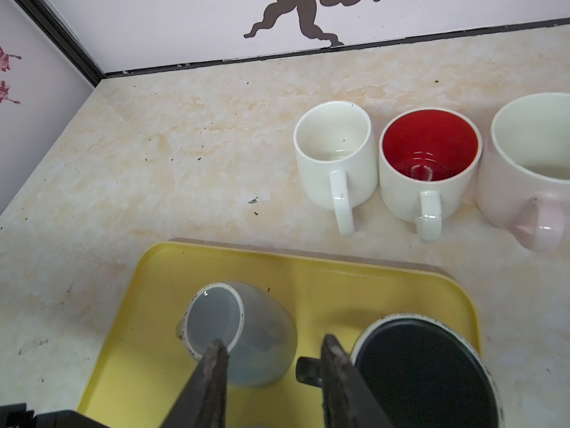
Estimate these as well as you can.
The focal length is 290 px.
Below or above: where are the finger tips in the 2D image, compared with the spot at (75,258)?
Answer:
Below.
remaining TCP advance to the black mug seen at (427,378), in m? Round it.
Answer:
0.04m.
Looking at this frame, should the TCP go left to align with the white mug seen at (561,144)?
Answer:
No.
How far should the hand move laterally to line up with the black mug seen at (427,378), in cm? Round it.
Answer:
Right: 9cm.
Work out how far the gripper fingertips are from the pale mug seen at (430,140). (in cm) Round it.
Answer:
29cm.
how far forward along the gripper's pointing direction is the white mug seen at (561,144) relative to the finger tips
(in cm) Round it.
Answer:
18cm.
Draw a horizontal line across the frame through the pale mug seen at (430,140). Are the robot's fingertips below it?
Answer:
Yes.
